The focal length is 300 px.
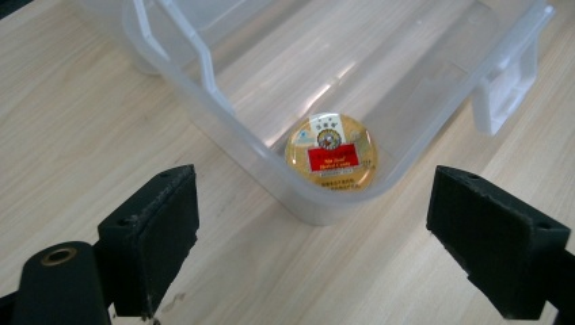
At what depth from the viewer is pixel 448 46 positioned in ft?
0.963

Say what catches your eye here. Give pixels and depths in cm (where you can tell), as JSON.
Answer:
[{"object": "clear plastic box", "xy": [224, 118]}, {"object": "small round gold tin", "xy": [331, 150], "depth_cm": 22.2}]

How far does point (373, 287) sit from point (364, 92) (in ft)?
0.548

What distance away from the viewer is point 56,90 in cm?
26.9

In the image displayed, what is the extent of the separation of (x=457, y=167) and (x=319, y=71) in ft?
0.490

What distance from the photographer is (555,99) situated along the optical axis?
27.3 cm

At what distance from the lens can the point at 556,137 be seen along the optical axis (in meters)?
0.258

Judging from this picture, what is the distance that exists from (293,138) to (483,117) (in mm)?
129

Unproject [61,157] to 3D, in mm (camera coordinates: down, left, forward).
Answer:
(-4, 189, 244)

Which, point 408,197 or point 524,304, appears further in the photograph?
point 408,197

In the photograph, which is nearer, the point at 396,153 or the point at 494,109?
the point at 494,109

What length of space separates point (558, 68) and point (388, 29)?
0.549 feet

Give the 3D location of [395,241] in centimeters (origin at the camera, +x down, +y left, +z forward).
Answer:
(6.0, -8.2, 22.4)

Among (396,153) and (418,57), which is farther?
(418,57)

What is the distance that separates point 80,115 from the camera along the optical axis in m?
0.260

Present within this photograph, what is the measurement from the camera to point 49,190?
23.4 cm

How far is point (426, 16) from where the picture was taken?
1.009ft

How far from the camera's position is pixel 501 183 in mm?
242
